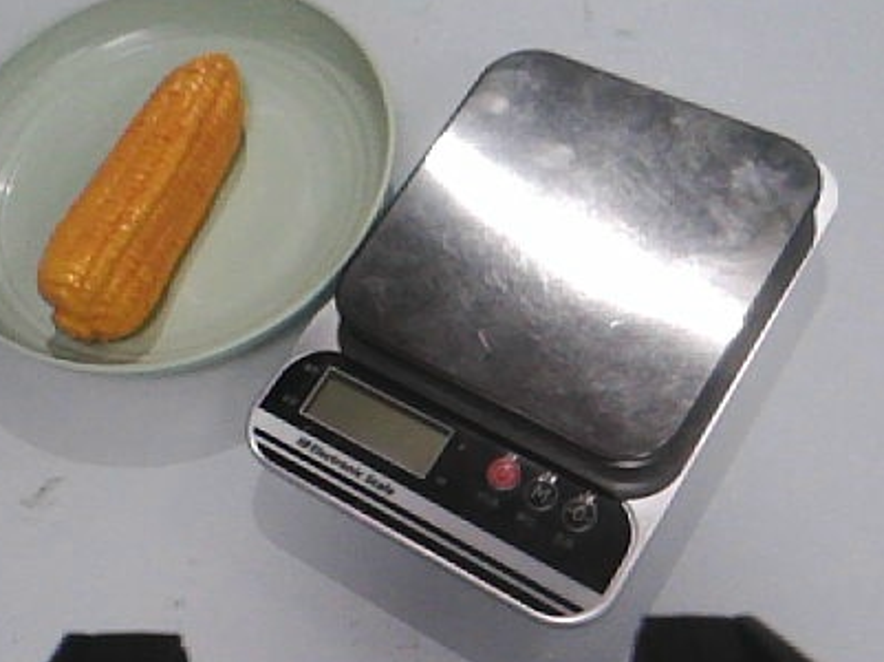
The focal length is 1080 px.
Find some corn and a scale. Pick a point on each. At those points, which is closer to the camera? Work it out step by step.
Corn: at (113, 257), depth ~ 41.4 cm
Scale: at (525, 356), depth ~ 37.5 cm
Compare the depths: 37.5 < 41.4
Closer to the camera: scale
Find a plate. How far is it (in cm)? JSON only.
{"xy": [309, 179], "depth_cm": 46.4}
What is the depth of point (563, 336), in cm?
37.7
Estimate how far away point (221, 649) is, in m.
0.386
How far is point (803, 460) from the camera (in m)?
0.385
